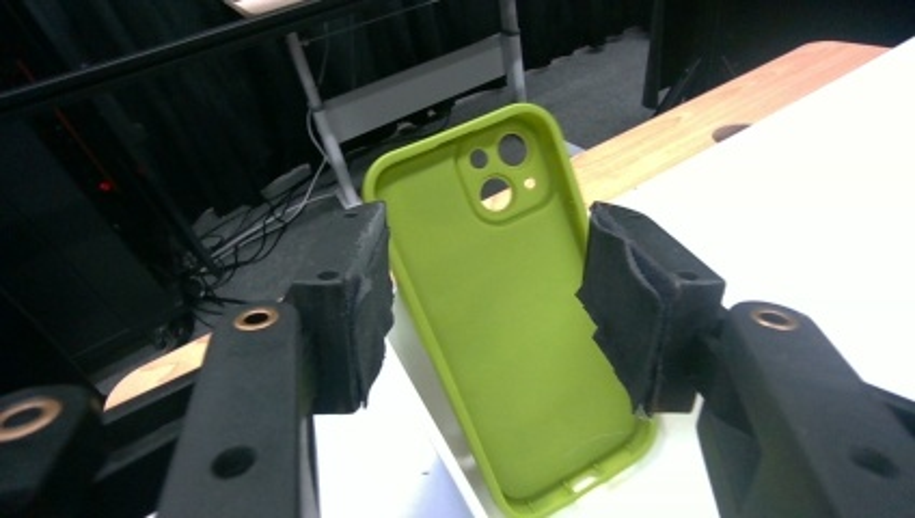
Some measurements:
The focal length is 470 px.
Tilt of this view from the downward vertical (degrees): 51°
